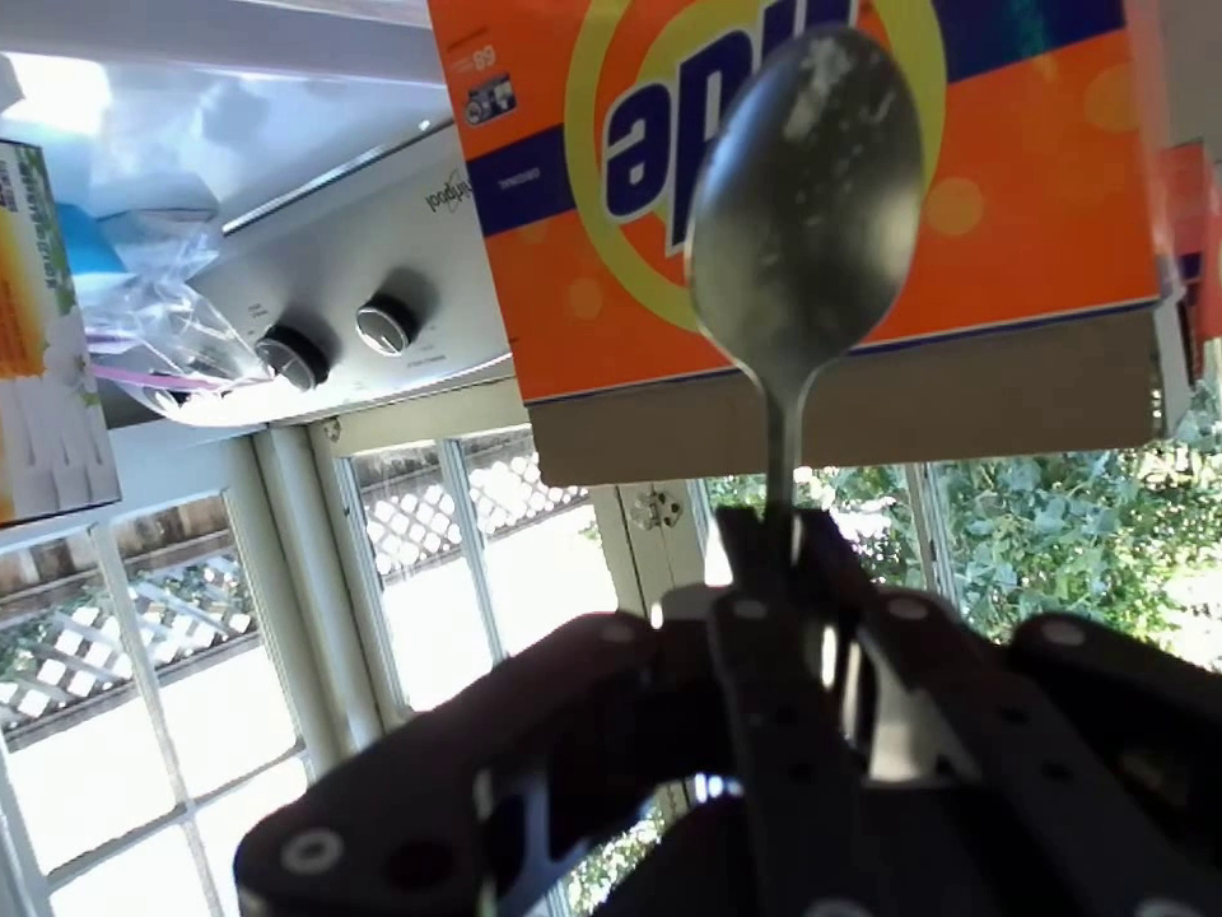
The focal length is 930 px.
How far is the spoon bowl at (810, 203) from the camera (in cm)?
14.7
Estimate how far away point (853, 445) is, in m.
0.289
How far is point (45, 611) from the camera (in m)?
2.059
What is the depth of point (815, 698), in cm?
9.9
